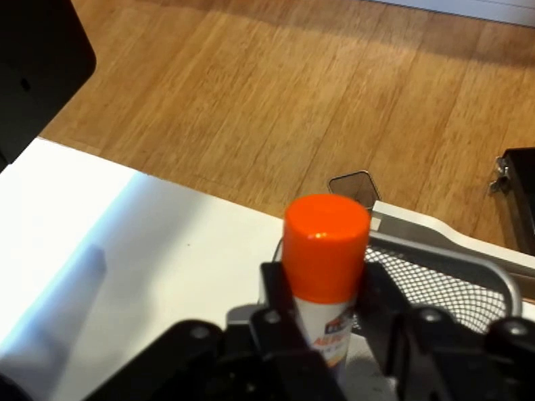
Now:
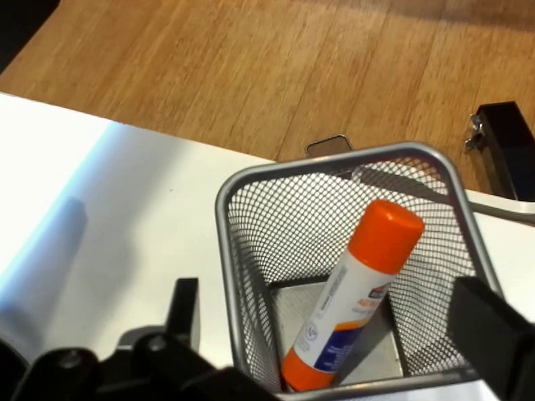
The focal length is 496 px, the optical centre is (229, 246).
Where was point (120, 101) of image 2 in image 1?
[149, 123]
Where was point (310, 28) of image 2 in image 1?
[339, 62]
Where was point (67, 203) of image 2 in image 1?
[88, 250]
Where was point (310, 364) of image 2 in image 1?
out of view
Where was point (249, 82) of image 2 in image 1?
[276, 112]
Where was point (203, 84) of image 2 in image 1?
[230, 112]
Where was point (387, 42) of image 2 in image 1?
[415, 79]
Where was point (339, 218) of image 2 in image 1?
hidden
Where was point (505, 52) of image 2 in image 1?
out of view
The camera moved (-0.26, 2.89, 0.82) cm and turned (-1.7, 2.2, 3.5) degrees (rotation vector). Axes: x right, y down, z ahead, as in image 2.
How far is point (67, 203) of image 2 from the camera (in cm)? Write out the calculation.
In image 1: (88, 250)
Lens distortion: small
Corrected for the turn = (88, 250) rotated by (1.7, -2.2, -3.5) degrees = (67, 245)
Parallax in y = 245 - 203 = 42 px
Pixels from centre = 245 - 246 = -1 px
Depth = (focal length * move down - pixels from centre * move ahead) / parallax = (496 * 2.89 - (-1) * 0.82) / 42 = (1433.44 - (-0.82)) / 42 = 1434.26 / 42 = 34.1 cm
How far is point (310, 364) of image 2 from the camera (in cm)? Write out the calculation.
In image 1: out of view, so can't triangulate
Depth by eye ≈ 24.7 cm
